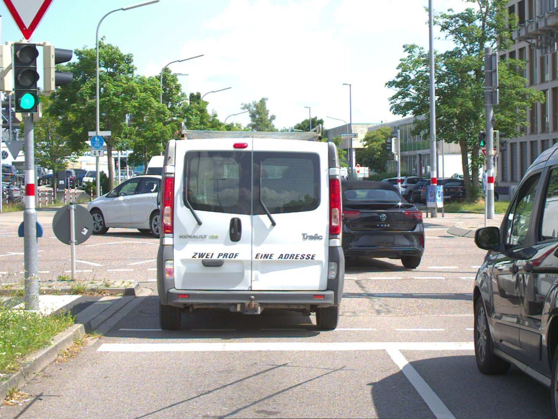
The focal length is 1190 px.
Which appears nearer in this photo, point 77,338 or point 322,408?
point 322,408

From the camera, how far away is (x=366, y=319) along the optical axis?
13.4 m

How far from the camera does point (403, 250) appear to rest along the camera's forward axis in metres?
19.7

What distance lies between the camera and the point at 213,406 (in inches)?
320

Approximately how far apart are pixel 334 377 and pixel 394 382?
490 mm

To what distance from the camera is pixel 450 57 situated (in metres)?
57.1

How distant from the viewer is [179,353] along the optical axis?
34.9 feet

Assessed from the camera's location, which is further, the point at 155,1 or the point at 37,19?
the point at 155,1

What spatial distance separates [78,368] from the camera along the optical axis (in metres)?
9.77

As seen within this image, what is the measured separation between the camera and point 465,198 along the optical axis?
56.8 meters

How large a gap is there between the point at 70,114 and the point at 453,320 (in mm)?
45042

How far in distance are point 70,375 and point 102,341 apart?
1.93 metres

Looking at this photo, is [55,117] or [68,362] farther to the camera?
[55,117]

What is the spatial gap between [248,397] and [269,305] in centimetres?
289

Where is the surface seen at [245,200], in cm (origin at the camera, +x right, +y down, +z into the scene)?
(-38, -10, 1347)

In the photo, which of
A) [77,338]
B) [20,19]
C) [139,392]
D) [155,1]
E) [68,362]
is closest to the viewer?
[139,392]

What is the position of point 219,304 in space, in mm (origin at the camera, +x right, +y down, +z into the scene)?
(-555, 886, 11204)

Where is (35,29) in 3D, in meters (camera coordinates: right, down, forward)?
(-2.87, -2.10, 14.09)

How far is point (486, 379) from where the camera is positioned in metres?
9.30

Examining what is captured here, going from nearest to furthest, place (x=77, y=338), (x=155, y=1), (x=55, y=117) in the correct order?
(x=77, y=338) → (x=155, y=1) → (x=55, y=117)

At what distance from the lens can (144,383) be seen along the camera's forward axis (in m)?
9.06

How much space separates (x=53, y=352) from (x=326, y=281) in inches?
110

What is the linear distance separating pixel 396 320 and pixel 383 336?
156 cm
